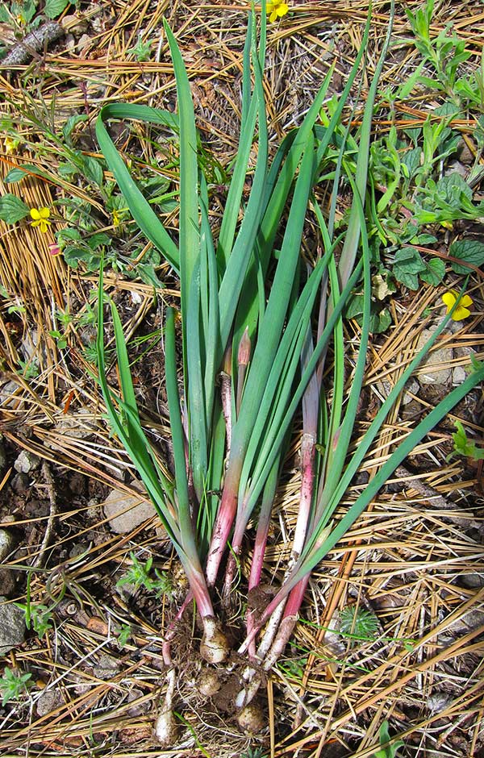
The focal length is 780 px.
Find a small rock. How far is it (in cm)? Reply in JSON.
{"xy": [434, 362], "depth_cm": 43.8}
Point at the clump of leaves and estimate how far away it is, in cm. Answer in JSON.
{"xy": [146, 577], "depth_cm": 40.9}
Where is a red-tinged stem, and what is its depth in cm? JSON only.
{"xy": [223, 523], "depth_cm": 39.3}
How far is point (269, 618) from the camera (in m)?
0.391
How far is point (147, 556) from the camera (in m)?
0.424
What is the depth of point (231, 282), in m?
0.384
